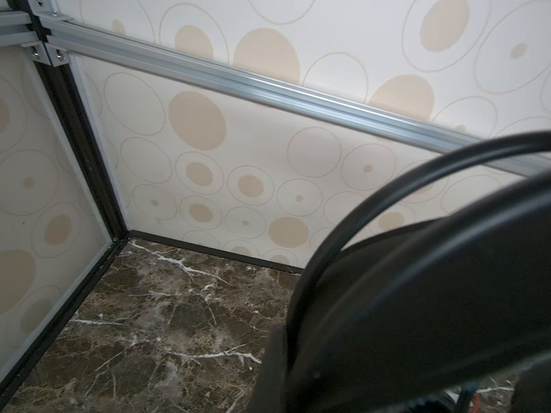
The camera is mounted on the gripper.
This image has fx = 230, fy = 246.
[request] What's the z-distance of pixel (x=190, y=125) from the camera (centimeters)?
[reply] Roughly 44.2 cm.
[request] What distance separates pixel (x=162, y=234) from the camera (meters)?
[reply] Roughly 0.652 m.
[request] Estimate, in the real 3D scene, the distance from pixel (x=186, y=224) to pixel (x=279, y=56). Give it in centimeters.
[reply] Roughly 44.1 cm.
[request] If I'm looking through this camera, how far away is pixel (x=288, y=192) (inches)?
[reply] Roughly 20.2 in.
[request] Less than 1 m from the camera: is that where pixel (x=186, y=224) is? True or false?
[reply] True.
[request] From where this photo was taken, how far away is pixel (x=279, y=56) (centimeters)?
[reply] Roughly 34.4 cm.
